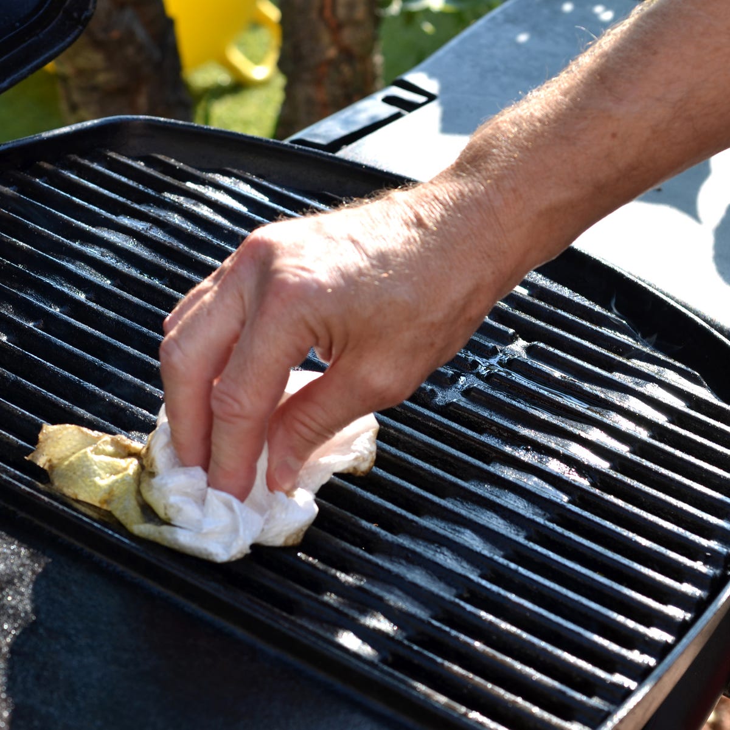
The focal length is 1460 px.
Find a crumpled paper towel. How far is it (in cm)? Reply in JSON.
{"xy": [188, 493], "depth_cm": 75.9}
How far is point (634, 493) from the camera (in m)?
0.827
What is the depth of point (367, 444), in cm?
80.7
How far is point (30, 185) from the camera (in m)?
1.009
